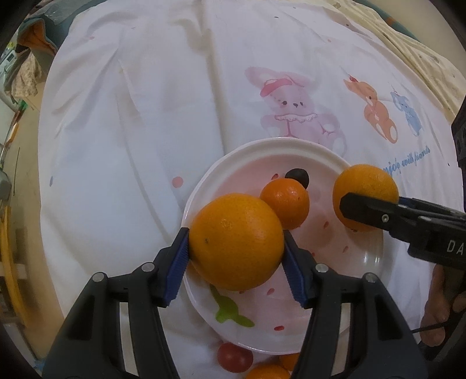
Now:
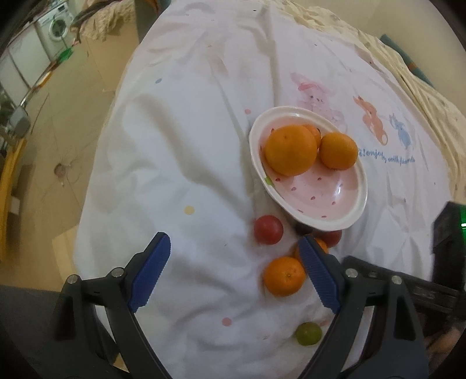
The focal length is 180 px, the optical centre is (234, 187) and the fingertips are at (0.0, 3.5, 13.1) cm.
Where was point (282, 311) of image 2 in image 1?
out of view
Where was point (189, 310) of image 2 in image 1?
out of view
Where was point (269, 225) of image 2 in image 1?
[234, 357]
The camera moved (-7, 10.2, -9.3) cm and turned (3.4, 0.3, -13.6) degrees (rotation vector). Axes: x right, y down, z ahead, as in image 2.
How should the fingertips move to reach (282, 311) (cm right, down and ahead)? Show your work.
Match in image 1: out of view, so can't triangulate
Depth by eye ≈ 16.3 cm
Right of the camera ≈ 5.6 cm
Down from the camera ≈ 14.1 cm
From the fingertips = (right, down, depth) − fingertips = (5.6, 14.1, 16.3) − (0.0, 3.5, 13.1) = (5.6, 10.6, 3.2) cm
Would the fingertips close on that exact spot? no
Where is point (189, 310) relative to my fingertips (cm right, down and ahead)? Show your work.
Match in image 1: out of view, so can't triangulate
Depth by eye ≈ 14.1 cm
Right of the camera ≈ -4.3 cm
Down from the camera ≈ 12.0 cm
From the fingertips = (right, down, depth) − fingertips = (-4.3, 12.0, 14.1) − (0.0, 3.5, 13.1) = (-4.3, 8.5, 1.0) cm
Would the fingertips close on that exact spot? no
